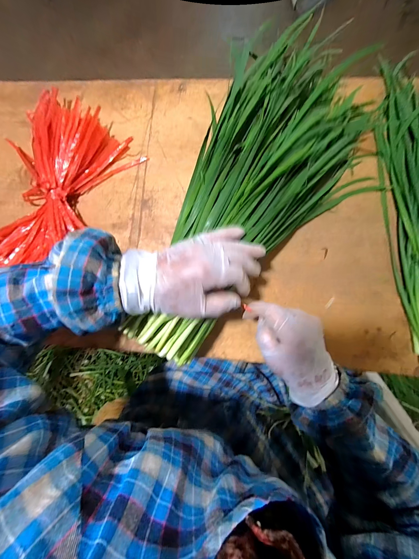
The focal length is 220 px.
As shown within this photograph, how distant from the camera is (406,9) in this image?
923 mm

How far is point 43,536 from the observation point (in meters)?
0.104

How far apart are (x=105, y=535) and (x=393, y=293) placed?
0.399m

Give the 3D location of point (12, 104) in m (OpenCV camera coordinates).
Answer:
(-0.349, -0.310, 0.383)

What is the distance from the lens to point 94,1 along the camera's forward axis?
1129 millimetres

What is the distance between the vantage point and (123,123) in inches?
14.47

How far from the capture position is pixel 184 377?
1.328ft

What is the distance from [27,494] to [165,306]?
13.8 centimetres

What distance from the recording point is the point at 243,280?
0.223 meters

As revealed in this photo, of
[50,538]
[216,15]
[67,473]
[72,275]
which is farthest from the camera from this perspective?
[216,15]

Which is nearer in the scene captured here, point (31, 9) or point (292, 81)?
point (292, 81)

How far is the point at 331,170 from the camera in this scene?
312mm

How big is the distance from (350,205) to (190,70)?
111.6 centimetres

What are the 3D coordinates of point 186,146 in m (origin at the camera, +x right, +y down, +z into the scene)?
(-0.037, -0.219, 0.356)

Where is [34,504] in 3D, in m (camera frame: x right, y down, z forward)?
(-0.090, 0.116, 0.111)

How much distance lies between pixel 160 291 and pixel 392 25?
63.65 inches

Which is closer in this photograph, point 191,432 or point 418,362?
point 191,432

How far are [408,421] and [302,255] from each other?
55.0cm

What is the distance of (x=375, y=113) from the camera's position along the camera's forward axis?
328 millimetres

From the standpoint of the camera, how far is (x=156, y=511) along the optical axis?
143 millimetres

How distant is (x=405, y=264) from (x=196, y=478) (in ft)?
1.208

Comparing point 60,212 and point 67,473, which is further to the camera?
point 60,212

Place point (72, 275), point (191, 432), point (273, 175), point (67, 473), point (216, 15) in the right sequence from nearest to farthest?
1. point (67, 473)
2. point (72, 275)
3. point (191, 432)
4. point (273, 175)
5. point (216, 15)
